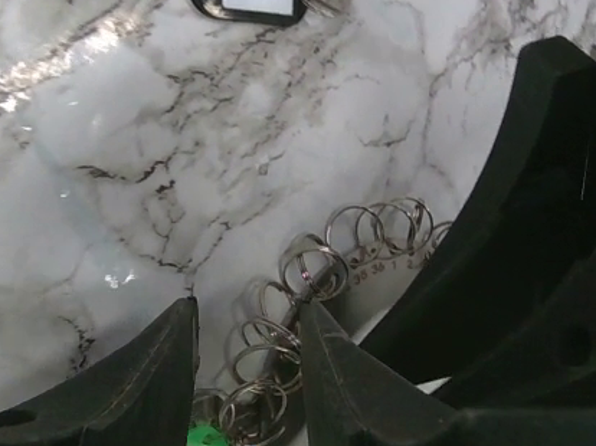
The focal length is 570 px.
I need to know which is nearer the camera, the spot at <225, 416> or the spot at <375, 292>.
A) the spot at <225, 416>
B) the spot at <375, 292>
A
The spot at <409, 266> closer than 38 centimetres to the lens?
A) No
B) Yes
B
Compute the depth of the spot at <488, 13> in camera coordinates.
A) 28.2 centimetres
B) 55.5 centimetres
A
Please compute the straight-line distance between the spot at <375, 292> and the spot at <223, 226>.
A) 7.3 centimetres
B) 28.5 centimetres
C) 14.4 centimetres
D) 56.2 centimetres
A
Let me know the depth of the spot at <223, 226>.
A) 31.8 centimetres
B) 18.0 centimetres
B
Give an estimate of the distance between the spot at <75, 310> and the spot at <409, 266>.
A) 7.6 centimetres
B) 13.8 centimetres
B
